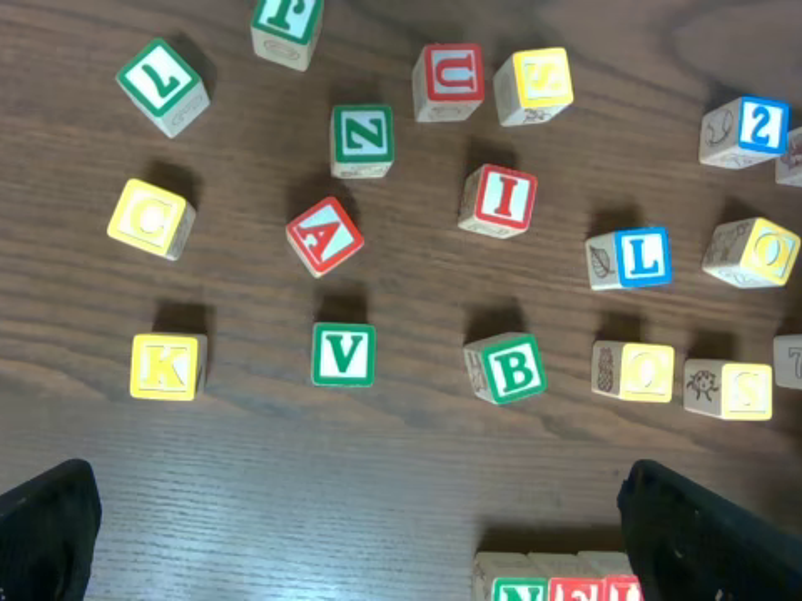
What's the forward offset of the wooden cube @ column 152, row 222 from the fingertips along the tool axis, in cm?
17.7 cm along the approach axis.

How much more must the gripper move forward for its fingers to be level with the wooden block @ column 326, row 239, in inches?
Close to 7.2 in.

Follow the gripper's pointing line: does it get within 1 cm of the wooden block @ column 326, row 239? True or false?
False

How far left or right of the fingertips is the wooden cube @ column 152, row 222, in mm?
It's 95 mm left.

